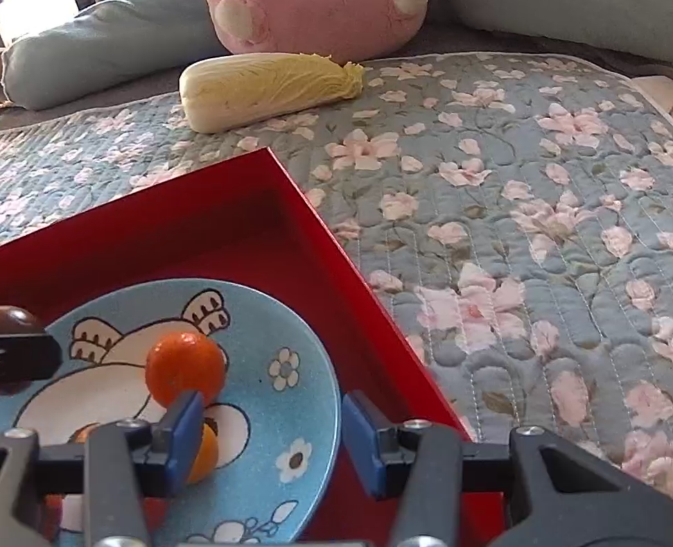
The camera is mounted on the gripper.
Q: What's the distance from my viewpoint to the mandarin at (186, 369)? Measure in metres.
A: 0.211 metres.
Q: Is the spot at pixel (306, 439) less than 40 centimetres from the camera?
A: Yes.
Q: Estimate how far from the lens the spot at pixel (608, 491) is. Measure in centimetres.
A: 6.9 centimetres.
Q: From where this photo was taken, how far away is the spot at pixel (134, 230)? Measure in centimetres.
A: 33.4 centimetres.
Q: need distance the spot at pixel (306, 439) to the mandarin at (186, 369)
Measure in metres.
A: 0.062 metres.
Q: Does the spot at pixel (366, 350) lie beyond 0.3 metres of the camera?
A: No.
